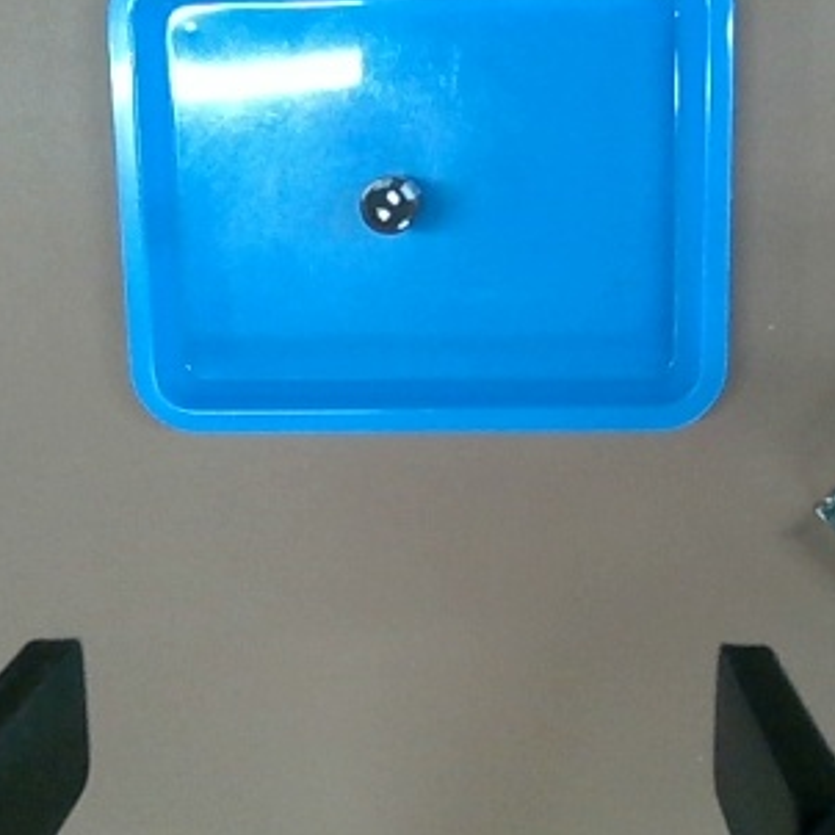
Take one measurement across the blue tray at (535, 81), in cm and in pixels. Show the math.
True size: about 33.1 cm
Edge pixels: (120, 185), (728, 185)
Size in the image = 728 - 120 = 608 px
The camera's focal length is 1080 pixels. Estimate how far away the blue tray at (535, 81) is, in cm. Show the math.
Depth = focal length * true size / size in the image = 1080 * 33.1 / 608 = 58.8 cm
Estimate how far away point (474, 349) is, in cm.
62.2
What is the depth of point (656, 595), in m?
0.642
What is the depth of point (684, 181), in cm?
59.7
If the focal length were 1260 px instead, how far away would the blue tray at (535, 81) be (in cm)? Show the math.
Depth = focal length * true size / size in the image = 1260 * 33.1 / 608 = 68.6 cm
